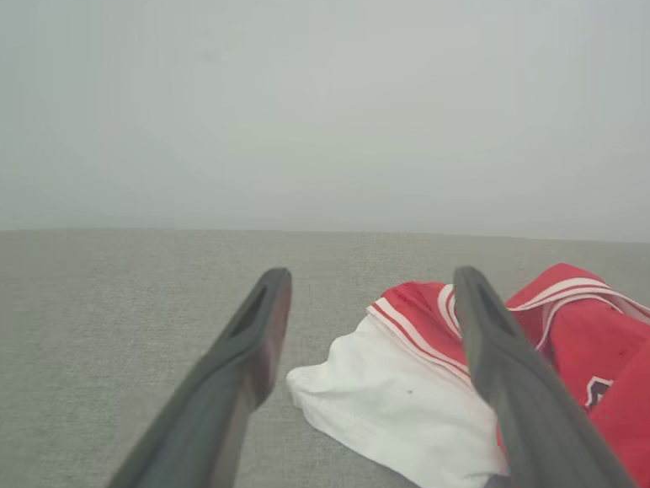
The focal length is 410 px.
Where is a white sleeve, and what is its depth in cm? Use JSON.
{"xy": [391, 405], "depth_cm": 22.9}
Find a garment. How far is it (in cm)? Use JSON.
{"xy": [649, 397], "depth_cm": 19.3}
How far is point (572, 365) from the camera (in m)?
0.237
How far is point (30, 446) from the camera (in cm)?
21.0
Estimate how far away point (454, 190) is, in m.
0.631
